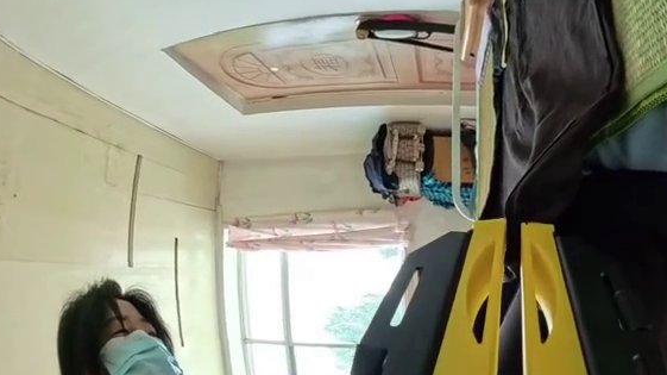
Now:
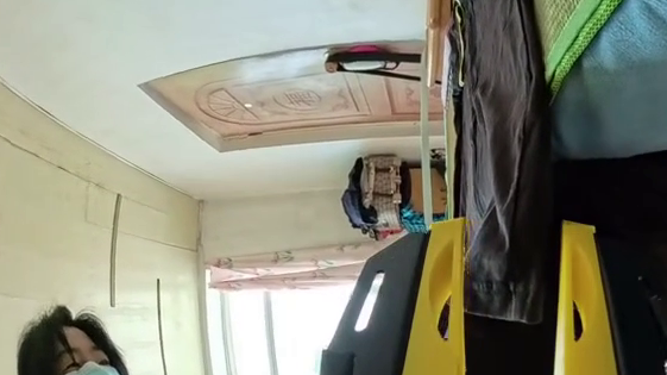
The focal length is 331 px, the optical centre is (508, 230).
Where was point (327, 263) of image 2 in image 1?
[346, 227]
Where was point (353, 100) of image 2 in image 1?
[381, 67]
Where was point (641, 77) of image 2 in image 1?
out of view
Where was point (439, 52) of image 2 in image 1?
[476, 27]
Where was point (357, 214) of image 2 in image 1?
[378, 180]
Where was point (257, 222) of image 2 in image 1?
[277, 183]
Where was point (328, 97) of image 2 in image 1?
[356, 63]
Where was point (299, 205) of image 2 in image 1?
[319, 168]
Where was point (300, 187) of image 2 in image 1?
[321, 150]
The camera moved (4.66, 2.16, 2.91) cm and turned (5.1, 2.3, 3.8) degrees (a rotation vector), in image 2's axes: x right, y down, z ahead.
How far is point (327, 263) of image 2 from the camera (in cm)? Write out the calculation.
Match in image 1: (346, 227)
Lens distortion: too large to triangulate
Depth by eye ~ 287.7 cm
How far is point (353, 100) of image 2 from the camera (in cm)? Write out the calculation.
Match in image 1: (381, 67)
Lens distortion: too large to triangulate
Depth by eye ~ 188.3 cm
